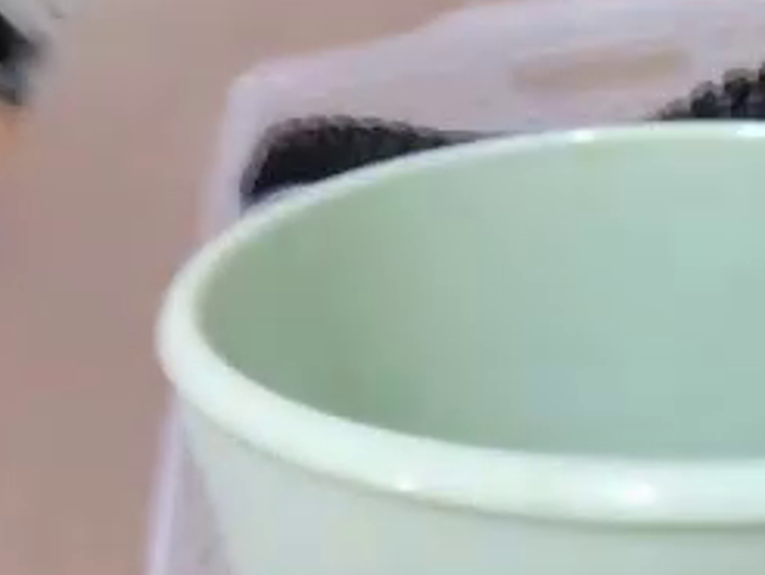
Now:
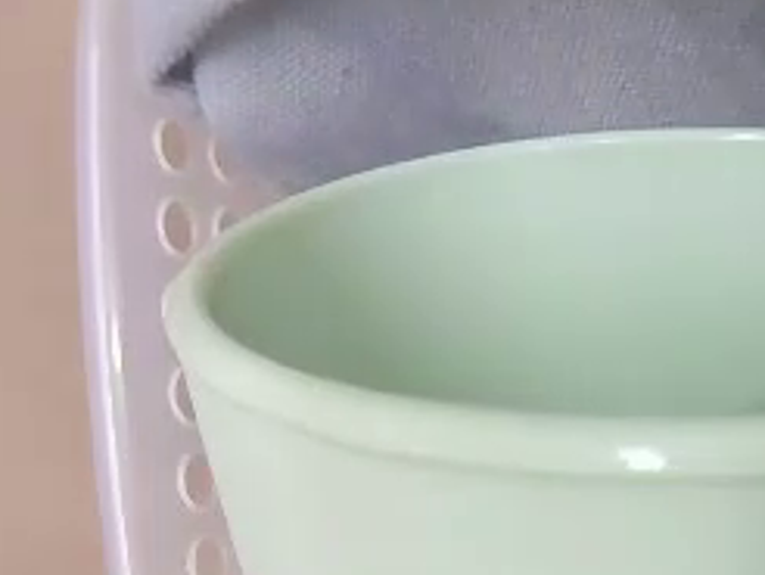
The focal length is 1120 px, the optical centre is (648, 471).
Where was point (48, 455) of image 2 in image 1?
out of view
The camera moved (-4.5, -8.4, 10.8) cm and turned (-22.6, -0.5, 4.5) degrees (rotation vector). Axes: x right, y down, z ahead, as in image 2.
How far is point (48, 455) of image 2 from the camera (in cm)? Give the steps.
Same point in image 1: out of view, so can't triangulate
Depth ~ 23.3 cm
